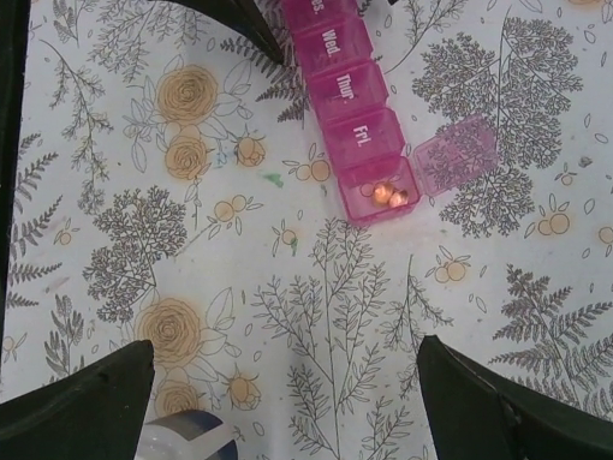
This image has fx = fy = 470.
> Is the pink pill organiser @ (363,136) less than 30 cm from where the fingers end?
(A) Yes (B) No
A
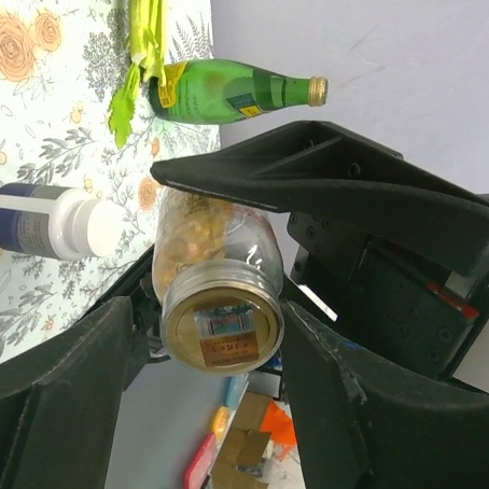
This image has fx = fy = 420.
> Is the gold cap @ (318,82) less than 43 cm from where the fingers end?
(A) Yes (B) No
A
